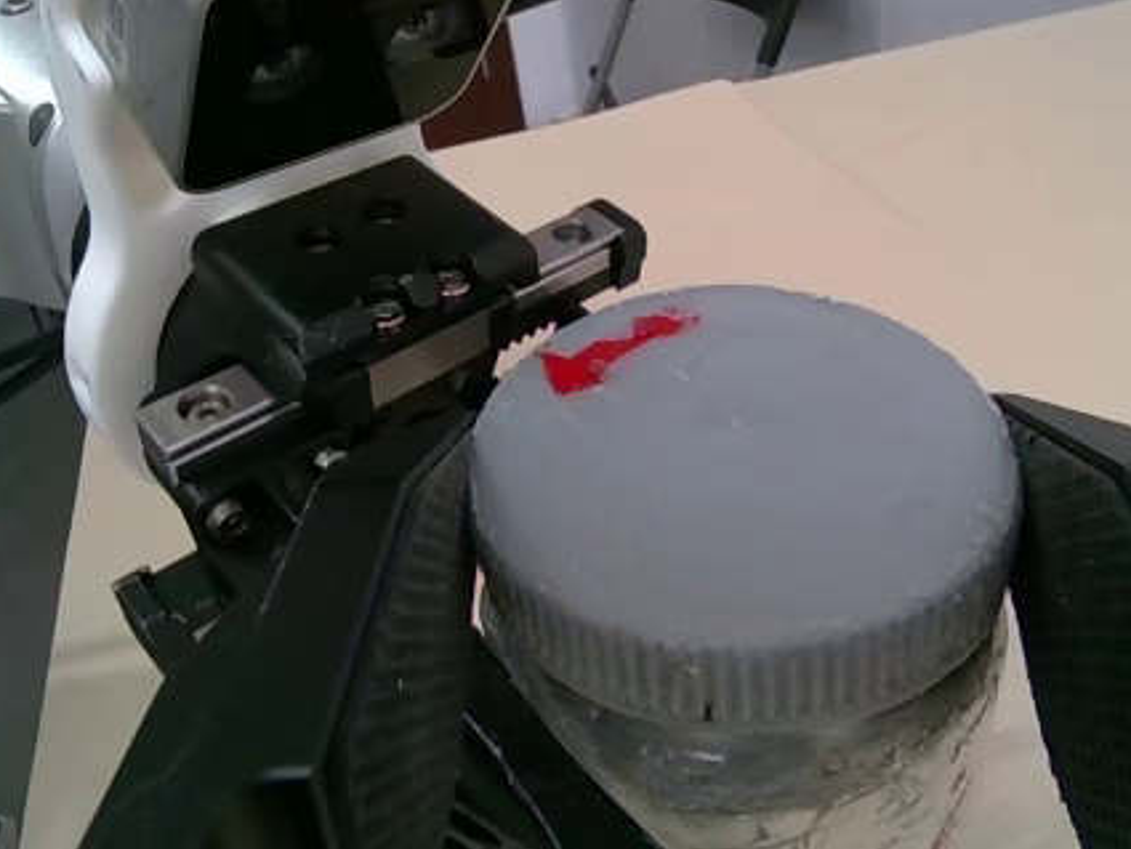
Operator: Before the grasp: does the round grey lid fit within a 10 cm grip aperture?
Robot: Yep.
